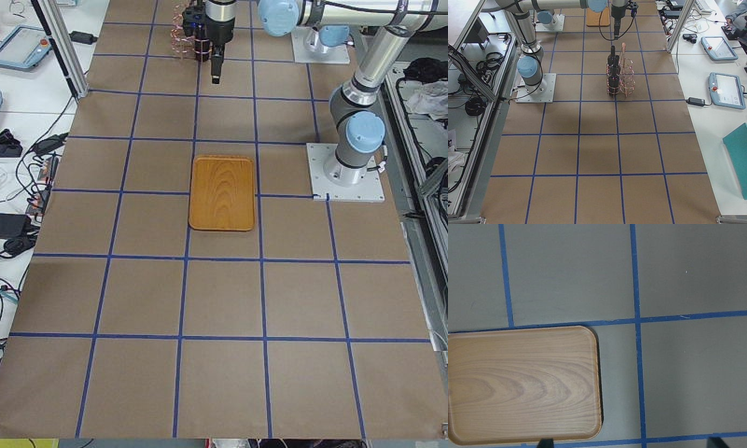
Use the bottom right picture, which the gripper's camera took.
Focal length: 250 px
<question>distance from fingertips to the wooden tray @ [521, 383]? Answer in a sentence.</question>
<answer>I'd put it at 15.0 inches.</answer>
